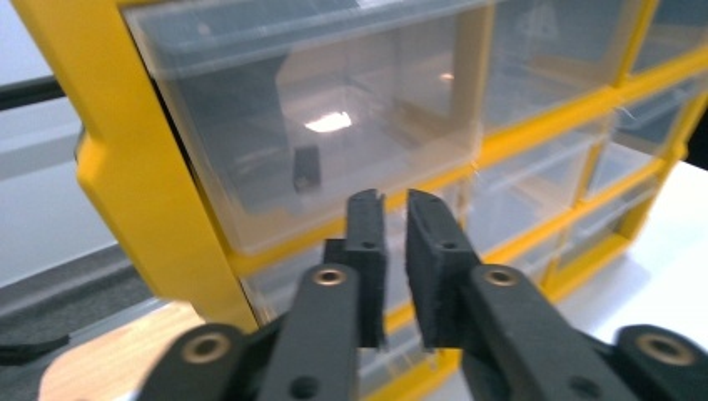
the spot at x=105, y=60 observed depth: 7.7 centimeters
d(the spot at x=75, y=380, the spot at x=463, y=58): 43.5 centimeters
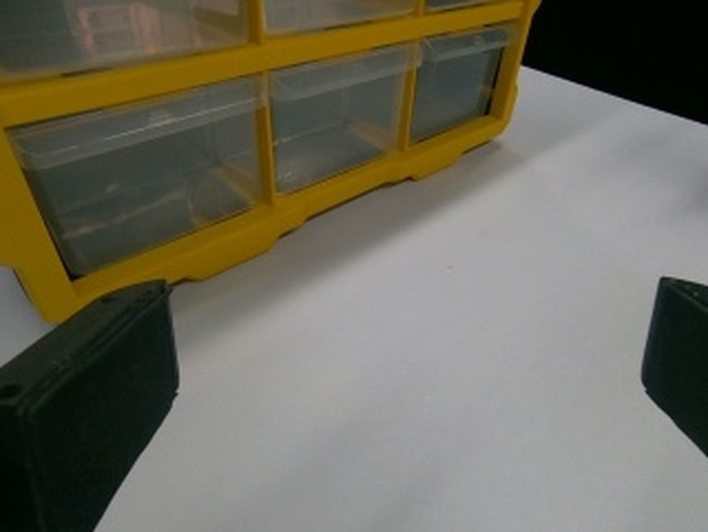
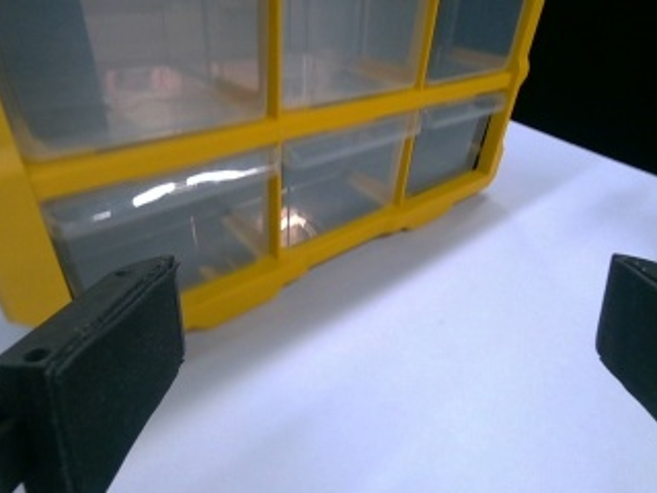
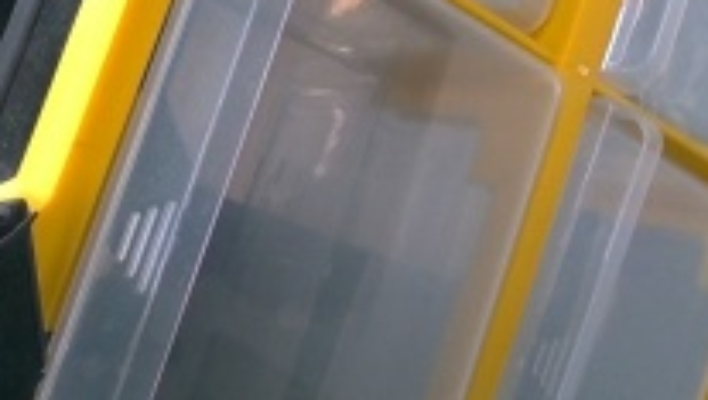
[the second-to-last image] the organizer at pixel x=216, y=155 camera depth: 22.3 centimeters
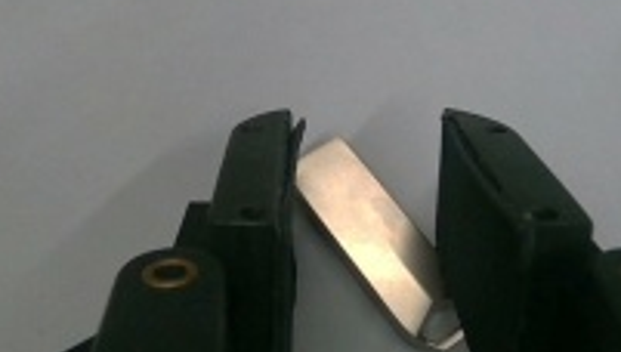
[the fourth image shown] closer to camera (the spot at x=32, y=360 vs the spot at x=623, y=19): the spot at x=32, y=360
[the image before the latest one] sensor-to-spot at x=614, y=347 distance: 18.7 centimeters
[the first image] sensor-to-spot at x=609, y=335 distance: 31.9 centimeters
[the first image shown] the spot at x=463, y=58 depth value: 14.0 centimeters
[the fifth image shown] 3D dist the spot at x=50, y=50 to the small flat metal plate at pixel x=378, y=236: 7.0 centimeters
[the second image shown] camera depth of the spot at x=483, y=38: 35.5 centimeters
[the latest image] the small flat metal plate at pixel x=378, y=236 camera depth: 11.0 centimeters
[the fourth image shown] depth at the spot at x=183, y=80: 10.6 centimeters
